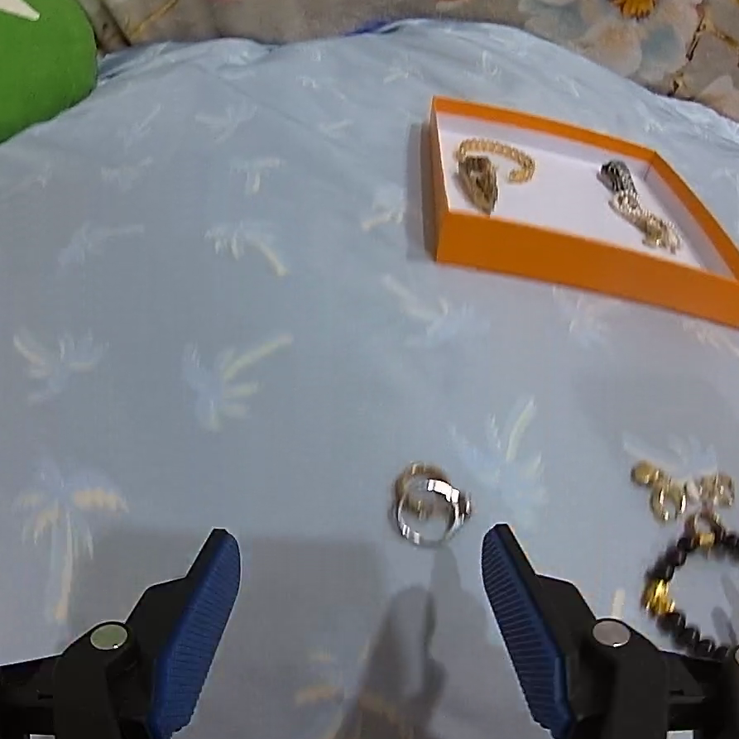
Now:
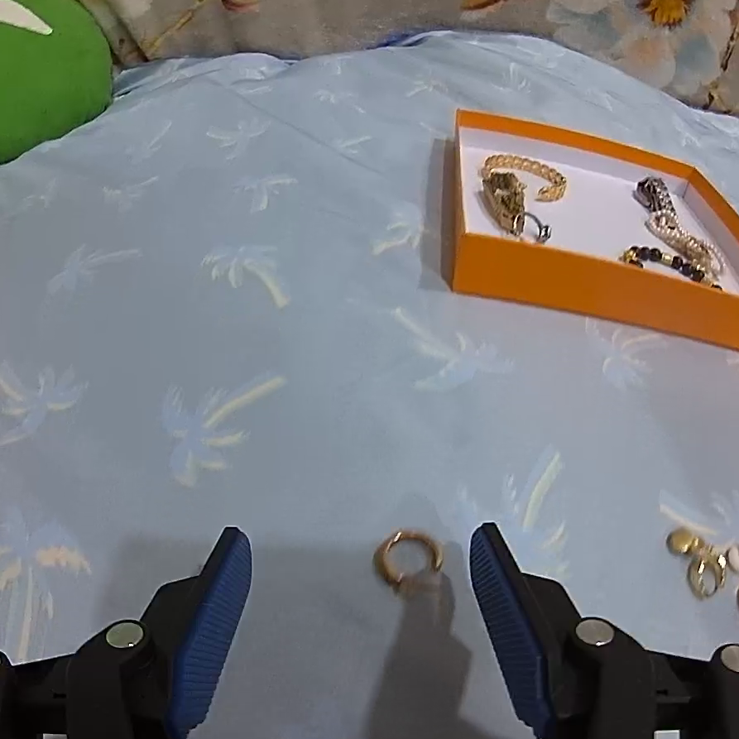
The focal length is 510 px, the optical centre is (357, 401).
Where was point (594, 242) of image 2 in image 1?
[562, 219]
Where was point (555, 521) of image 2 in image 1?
[533, 454]
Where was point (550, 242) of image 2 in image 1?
[521, 219]
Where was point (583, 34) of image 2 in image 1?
[553, 24]
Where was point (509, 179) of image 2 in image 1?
[482, 162]
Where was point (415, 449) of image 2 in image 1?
[410, 395]
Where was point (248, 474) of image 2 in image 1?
[266, 418]
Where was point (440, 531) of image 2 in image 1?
[439, 462]
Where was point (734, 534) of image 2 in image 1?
[690, 471]
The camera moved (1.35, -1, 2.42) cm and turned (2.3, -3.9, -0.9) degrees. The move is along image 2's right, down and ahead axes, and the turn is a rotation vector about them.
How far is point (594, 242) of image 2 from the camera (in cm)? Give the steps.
Match in image 1: (562, 219)
Lens distortion: too large to triangulate
Depth by eye ≈ 27.2 cm
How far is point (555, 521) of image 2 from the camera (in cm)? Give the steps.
Match in image 1: (533, 454)
Lens distortion: too large to triangulate
Depth by eye ≈ 14.8 cm
